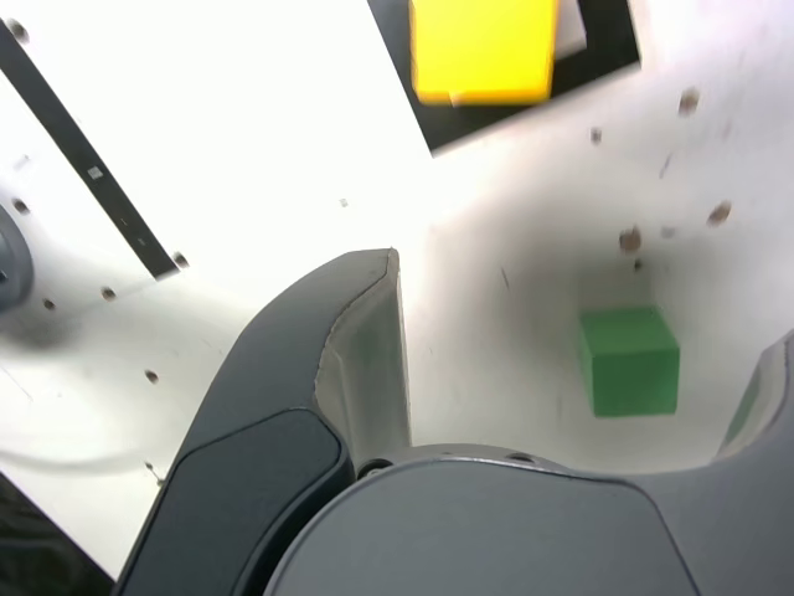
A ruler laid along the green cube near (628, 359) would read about 6 cm.
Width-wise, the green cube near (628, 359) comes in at 4 cm.
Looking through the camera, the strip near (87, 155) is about 27 cm away.
